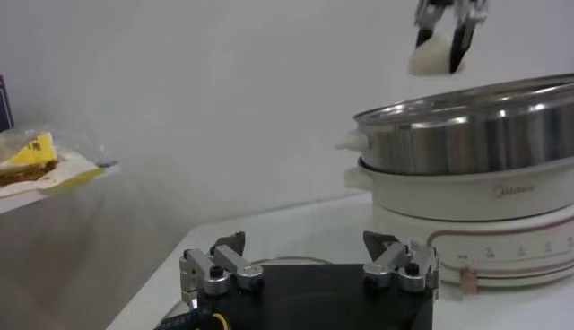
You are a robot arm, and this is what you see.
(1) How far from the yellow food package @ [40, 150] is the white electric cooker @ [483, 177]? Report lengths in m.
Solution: 0.665
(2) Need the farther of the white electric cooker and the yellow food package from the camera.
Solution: yellow food package
